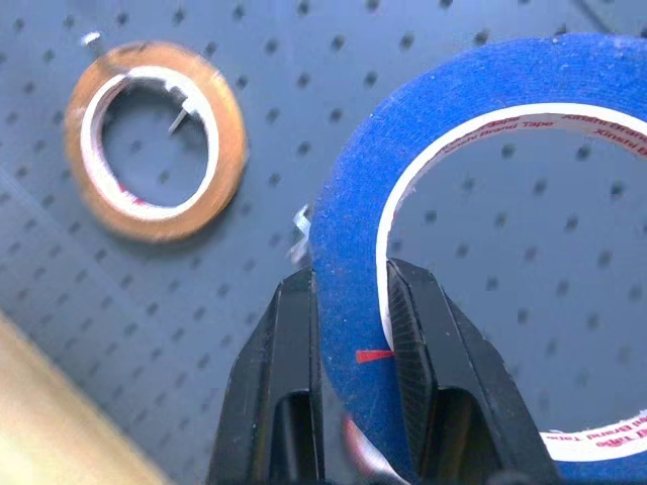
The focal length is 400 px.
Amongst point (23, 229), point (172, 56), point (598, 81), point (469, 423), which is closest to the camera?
point (469, 423)

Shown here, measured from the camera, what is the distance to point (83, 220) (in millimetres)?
234

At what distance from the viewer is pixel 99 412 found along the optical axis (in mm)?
260

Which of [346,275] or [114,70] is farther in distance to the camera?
[114,70]

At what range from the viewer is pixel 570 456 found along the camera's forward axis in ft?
0.30

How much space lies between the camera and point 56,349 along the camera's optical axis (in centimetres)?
25.6

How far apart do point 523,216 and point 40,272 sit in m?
0.28

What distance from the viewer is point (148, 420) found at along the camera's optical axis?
253 millimetres

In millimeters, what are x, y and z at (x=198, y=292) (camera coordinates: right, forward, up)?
(-70, 233, -29)

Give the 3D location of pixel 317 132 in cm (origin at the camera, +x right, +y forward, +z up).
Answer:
(0.0, 20.6, 5.6)

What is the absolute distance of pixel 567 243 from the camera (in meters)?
0.20

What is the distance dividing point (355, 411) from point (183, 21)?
8.21 inches

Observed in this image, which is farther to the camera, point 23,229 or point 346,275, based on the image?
point 23,229

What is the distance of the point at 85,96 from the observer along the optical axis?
0.21 m

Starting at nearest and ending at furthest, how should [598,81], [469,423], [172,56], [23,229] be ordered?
[469,423], [598,81], [172,56], [23,229]

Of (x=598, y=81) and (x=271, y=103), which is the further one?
(x=271, y=103)

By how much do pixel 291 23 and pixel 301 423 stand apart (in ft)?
0.65

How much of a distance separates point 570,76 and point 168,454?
0.947ft

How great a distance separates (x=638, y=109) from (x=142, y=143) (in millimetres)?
216

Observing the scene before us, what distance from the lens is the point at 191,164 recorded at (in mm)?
218

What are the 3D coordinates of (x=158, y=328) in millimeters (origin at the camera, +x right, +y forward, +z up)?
(-98, 242, -53)

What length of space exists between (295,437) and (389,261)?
0.162ft

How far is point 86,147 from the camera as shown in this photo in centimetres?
21.5
